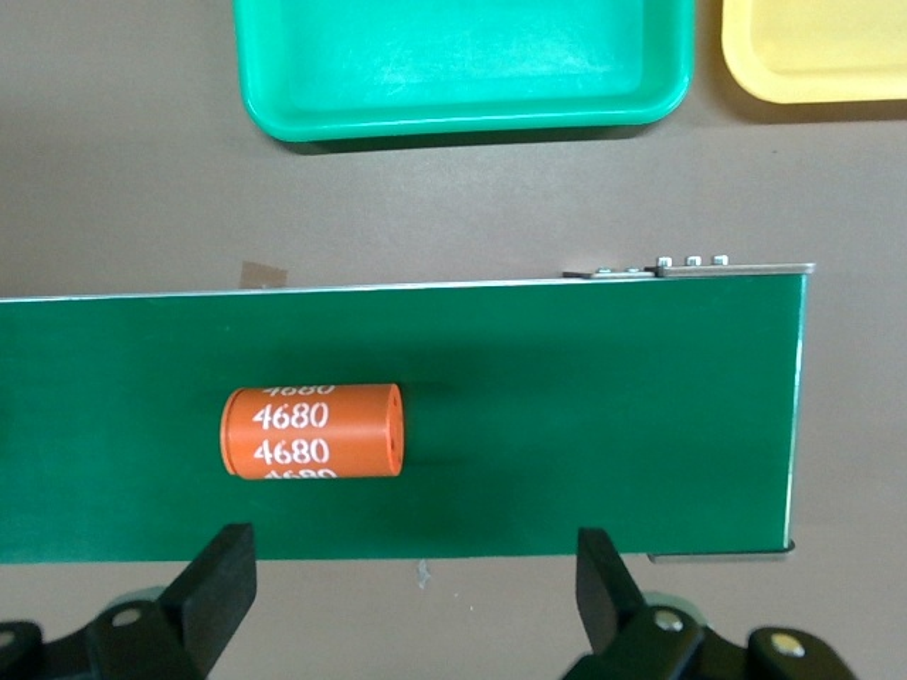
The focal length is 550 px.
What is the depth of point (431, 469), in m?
0.29
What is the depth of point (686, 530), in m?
0.29
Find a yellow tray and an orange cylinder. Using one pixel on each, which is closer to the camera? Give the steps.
Yellow tray: pixel (814, 50), depth ≈ 31.5 cm
Orange cylinder: pixel (313, 432), depth ≈ 23.8 cm
Compare the depths: 23.8 < 31.5
Closer: orange cylinder
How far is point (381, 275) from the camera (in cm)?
34.6
